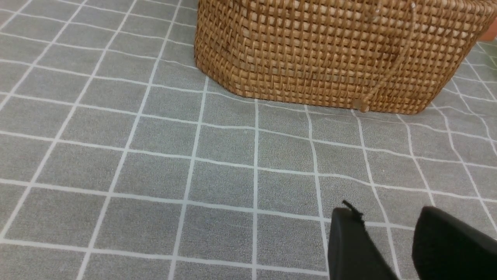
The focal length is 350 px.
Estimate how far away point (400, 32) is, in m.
0.292
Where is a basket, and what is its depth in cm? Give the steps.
Pixel: (329, 50)
Opposite edges: (194, 57), (465, 57)
Span in pixels = 465 - 194 = 271 px
Actual span: about 25.1 cm
Depth = focal length * actual span / span in pixels = 350 * 25.1 / 271 = 32.4 cm
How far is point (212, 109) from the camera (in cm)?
31.1
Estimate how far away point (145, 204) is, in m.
0.234
